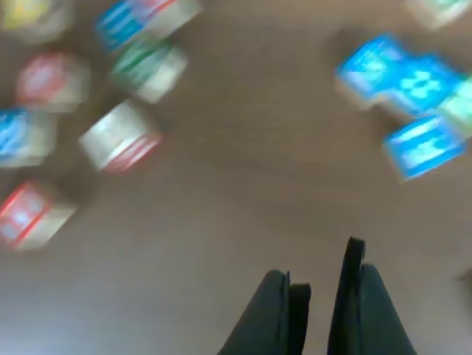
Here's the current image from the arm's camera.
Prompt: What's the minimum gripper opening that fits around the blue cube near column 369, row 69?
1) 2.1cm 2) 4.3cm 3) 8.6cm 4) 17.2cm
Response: 2

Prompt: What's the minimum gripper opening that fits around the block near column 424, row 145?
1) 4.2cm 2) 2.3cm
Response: 1

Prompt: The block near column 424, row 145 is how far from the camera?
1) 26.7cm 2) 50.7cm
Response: 1

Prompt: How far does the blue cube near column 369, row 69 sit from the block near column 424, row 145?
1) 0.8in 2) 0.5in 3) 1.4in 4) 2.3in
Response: 4

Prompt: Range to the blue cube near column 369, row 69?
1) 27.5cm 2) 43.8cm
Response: 1

